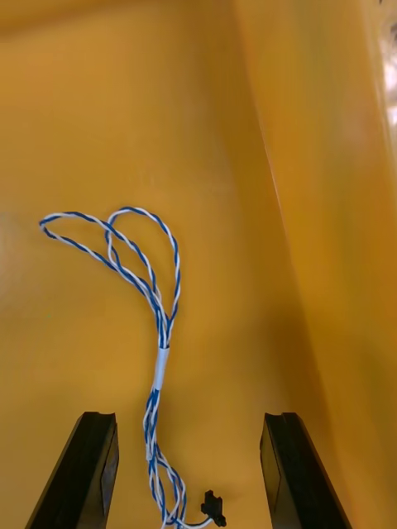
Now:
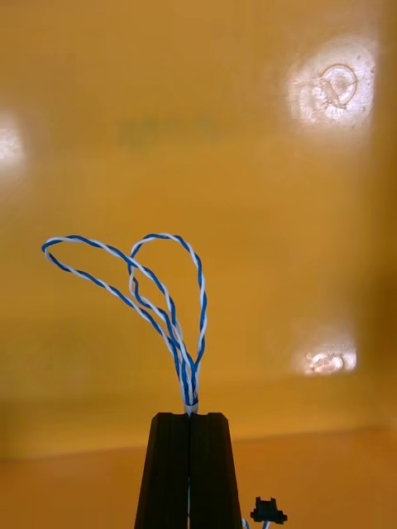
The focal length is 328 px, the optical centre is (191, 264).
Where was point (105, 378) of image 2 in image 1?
out of view
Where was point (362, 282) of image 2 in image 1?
[253, 365]
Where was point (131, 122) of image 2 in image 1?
out of view
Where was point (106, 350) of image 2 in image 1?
out of view
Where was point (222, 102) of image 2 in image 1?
[16, 190]
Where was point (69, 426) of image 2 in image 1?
out of view
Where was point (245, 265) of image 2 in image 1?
[98, 374]
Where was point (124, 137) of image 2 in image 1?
out of view
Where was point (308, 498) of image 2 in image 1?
out of view
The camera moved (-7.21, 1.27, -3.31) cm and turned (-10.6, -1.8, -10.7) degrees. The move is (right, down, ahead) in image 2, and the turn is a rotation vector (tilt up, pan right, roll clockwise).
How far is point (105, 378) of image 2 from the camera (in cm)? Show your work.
In image 1: out of view, so can't triangulate
Depth by eye ≈ 20.7 cm
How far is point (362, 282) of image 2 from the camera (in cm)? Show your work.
In image 1: (253, 365)
Lens distortion: small
Corrected for the turn = (253, 365) rotated by (10.6, 1.8, 10.7) degrees = (247, 312)
Shift in x = 247 − 362 = -115 px
Pixels from centre = 247 − 191 = 56 px
Depth = (focal length × move right − pixels from centre × move ahead) / shift = (328 × (-7.21) − 56 × (-3.31)) / (-115) = (-2364.88 − (-185.36)) / (-115) = -2179.52 / (-115) = 19.0 cm
